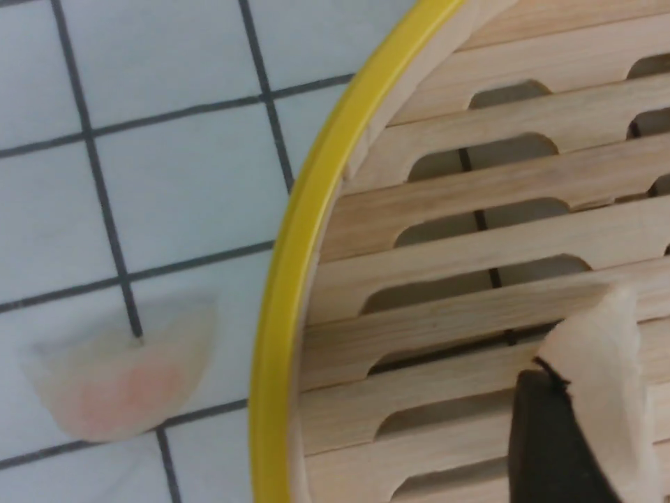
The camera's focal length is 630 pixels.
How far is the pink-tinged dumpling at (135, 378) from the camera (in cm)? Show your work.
Real span ≈ 4.5 cm
Edge pixels: (43, 403), (209, 359)
Span in the image = sqrt((209 - 43)^2 + (403 - 359)^2) = 172 px
Distance = focal length * real span / span in the image = 630 * 4.5 / 172 = 16.5 cm
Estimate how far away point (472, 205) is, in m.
0.15
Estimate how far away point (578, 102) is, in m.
0.16
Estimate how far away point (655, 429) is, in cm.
15.1
